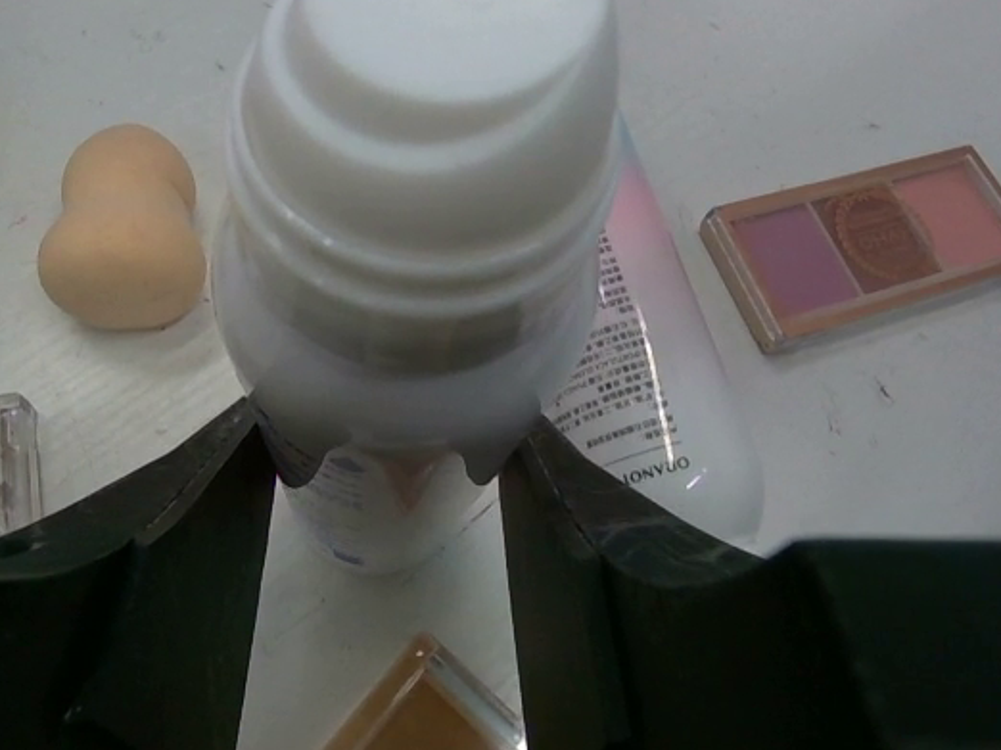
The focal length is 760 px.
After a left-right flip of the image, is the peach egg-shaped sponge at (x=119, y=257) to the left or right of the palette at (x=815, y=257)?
right
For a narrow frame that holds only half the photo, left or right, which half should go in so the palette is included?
right
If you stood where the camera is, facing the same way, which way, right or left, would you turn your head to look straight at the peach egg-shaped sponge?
left
